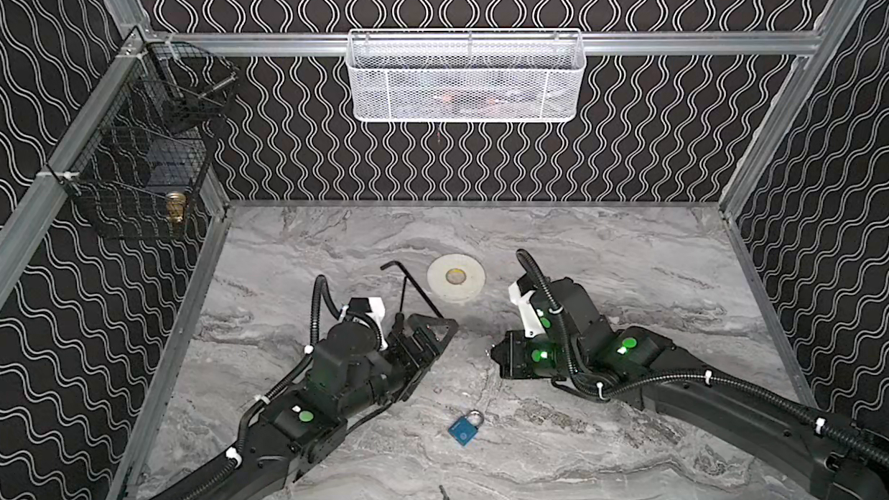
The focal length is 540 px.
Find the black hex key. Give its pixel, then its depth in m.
(395, 263), 1.116 m
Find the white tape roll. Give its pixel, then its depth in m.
(457, 279), 1.091 m
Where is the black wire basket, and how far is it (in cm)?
(141, 171), 95.2 cm
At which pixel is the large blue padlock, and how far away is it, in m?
(466, 427), 0.883 m
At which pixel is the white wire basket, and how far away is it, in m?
(492, 77), 0.617 m
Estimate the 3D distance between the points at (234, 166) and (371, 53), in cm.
44.3
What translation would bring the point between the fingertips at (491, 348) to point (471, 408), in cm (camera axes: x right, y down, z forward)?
-2.6, 11.8, 9.7
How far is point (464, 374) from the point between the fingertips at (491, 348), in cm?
16.0
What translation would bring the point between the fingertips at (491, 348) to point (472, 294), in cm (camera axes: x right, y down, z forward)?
-1.9, -6.9, 23.4
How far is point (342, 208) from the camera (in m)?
1.210
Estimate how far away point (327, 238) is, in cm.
116.4
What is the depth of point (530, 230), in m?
1.182
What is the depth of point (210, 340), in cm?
100.6
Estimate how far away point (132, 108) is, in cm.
94.2
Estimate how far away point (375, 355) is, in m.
0.604
